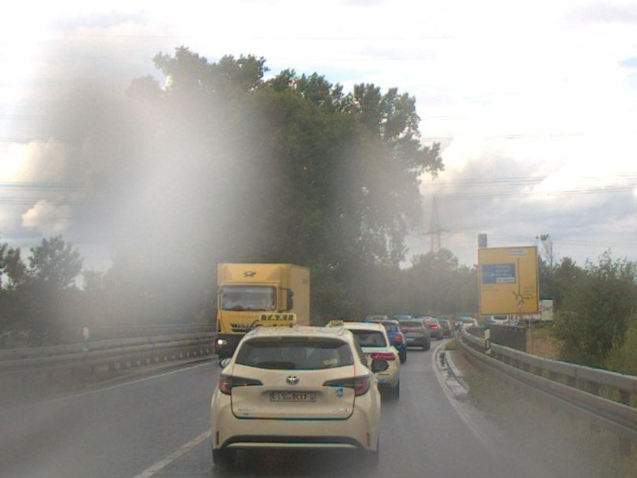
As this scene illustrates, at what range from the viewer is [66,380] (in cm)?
2937

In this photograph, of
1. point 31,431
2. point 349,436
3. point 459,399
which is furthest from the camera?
point 459,399

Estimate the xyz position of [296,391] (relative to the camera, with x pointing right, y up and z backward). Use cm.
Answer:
(-21, -143, -1237)

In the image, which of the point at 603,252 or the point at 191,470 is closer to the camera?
the point at 191,470

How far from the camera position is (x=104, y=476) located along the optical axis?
40.6 feet

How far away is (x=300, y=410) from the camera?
485 inches

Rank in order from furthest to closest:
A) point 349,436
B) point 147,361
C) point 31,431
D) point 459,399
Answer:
point 147,361, point 459,399, point 31,431, point 349,436

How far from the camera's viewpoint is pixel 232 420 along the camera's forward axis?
40.6 ft

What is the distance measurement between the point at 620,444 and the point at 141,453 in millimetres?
5454

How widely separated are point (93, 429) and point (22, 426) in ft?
3.56

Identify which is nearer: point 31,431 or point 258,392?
point 258,392

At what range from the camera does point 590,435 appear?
15190 mm

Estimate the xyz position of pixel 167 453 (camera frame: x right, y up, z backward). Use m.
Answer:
(-1.74, -2.35, -14.60)

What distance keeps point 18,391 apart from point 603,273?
12.4m

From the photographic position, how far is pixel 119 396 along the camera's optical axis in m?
25.1

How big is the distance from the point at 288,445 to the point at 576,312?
16.1 metres

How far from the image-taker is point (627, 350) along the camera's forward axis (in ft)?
80.2

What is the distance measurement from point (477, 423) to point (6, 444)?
7.27 metres

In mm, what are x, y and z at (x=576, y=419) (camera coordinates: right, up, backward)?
(3427, -2278, -16626)

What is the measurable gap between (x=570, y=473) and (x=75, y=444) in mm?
6391

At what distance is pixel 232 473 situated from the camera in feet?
41.0

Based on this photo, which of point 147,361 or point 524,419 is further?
point 147,361

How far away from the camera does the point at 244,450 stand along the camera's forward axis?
1240cm
